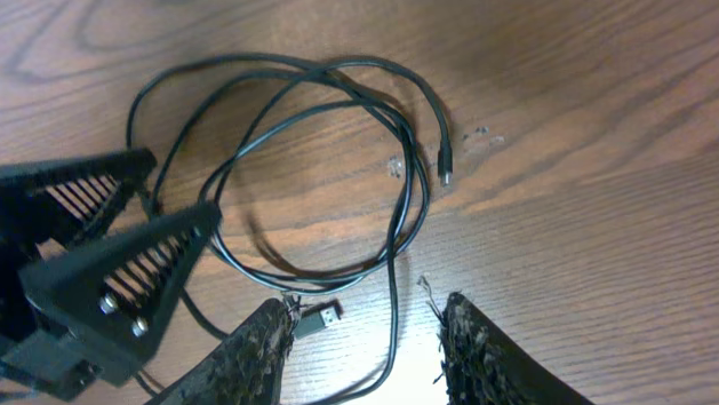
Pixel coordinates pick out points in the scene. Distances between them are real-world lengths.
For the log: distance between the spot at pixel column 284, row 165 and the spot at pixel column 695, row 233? Roughly 27.7 cm.
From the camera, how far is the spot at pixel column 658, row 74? Roughly 22.6 cm.
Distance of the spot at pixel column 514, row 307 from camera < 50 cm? Yes.
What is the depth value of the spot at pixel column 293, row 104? Roughly 29.0 cm.
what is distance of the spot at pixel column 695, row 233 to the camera Roughly 22.4 cm.
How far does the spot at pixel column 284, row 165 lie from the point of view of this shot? Roughly 29.3 cm.
